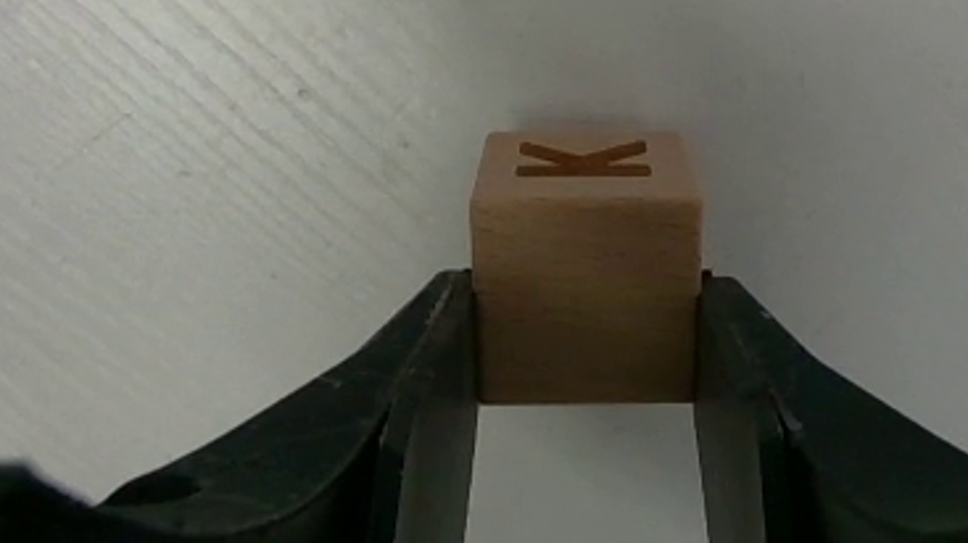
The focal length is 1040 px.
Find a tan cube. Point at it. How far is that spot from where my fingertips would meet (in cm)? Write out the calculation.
Where the fingertips would meet: at (584, 296), depth ~ 14.9 cm
Tan cube: at (584, 214), depth ~ 13.3 cm
Forward = object depth - fingertip depth = 13.3 - 14.9 = -1.6 cm
Right of the fingertips ~ 0.0 cm
Down from the fingertips ~ -1.3 cm
Distance = sqrt(forward**2 + right**2 + down**2) = sqrt((-1.6)**2 + 0.0**2 + (-1.3)**2) = 2.1 cm
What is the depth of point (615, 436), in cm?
18.4
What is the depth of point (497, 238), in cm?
13.4
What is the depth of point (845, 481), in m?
0.072
